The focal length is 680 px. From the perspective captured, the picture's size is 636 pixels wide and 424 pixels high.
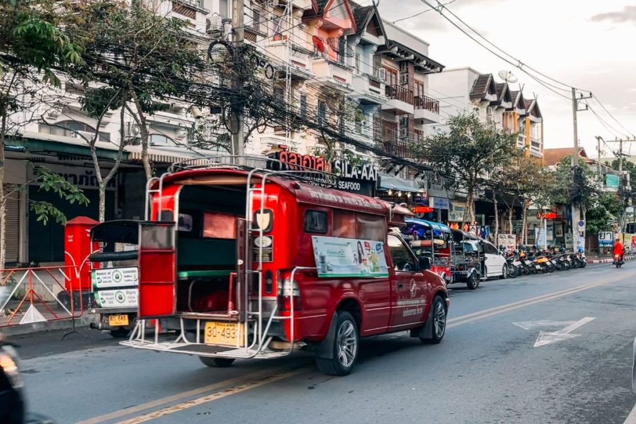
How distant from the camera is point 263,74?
22906mm

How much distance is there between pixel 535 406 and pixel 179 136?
59.4 ft

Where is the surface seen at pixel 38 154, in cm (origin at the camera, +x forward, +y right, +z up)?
(1797, -739, 152)

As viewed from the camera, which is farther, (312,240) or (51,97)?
(51,97)

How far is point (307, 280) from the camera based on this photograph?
7.73 metres

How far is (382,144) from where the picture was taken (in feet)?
105

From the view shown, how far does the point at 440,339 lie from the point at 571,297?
9.77m

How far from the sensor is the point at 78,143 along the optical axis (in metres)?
17.4

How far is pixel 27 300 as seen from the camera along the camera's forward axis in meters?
12.8

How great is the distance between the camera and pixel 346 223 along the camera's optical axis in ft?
28.8

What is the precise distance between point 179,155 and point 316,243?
535 inches

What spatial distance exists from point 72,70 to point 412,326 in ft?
28.8

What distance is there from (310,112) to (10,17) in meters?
13.0

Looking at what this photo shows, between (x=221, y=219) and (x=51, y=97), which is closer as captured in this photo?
(x=221, y=219)

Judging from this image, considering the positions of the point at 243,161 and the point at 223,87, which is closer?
the point at 223,87

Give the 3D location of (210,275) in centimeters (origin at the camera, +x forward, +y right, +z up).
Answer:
(894, -141, -84)

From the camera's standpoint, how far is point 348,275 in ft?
27.9

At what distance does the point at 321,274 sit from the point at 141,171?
1583 cm

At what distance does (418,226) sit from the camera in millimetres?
22688

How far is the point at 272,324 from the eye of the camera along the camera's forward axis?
7.48 meters

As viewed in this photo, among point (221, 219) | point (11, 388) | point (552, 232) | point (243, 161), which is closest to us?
point (11, 388)

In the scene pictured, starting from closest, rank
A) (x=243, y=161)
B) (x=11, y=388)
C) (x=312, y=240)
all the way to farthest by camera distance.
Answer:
(x=11, y=388) < (x=312, y=240) < (x=243, y=161)

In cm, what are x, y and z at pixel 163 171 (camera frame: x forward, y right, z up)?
(2239, -508, 135)
